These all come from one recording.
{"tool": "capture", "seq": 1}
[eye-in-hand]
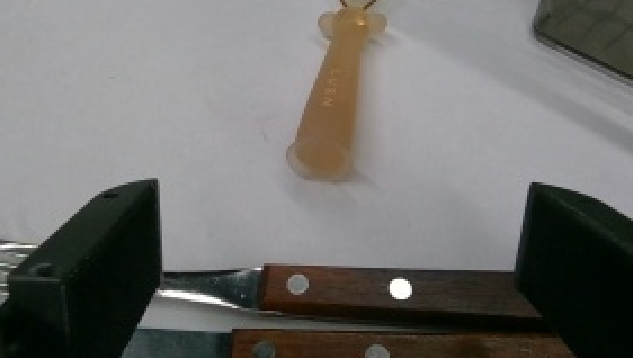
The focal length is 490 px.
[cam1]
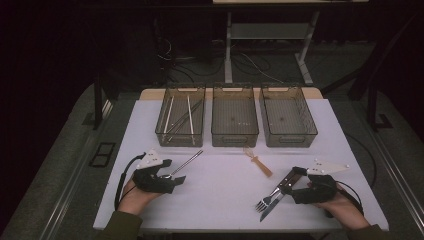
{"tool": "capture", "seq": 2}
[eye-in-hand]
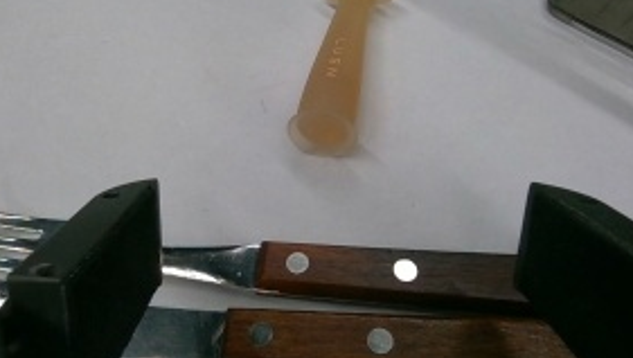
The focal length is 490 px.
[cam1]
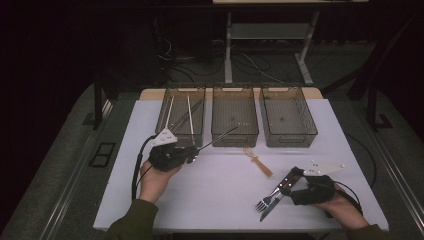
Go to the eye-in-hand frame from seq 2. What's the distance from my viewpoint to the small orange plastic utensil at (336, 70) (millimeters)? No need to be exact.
The camera is 155 mm from the small orange plastic utensil at (336, 70).
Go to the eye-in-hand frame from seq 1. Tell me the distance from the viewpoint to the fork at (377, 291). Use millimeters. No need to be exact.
Looks like 128 mm.
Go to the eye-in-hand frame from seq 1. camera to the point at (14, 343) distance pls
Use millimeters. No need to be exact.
Depth: 60 mm.
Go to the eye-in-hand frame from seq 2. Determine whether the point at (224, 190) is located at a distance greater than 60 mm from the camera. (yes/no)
yes
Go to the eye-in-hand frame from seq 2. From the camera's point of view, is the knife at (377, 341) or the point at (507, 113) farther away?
My answer is the point at (507, 113).
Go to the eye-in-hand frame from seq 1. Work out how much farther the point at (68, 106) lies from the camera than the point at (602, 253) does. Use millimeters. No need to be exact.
Looks like 110 mm.
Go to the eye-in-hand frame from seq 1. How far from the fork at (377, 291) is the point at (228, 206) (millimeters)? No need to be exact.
I get 55 mm.
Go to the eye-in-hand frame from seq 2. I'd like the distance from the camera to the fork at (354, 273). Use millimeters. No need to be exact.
Maybe 122 mm.
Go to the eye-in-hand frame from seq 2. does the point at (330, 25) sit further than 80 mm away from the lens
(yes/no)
yes
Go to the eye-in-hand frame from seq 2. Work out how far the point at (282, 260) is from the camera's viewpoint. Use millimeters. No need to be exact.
It's 124 mm away.
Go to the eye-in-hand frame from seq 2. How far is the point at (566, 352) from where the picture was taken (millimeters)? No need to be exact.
110 mm, roughly.
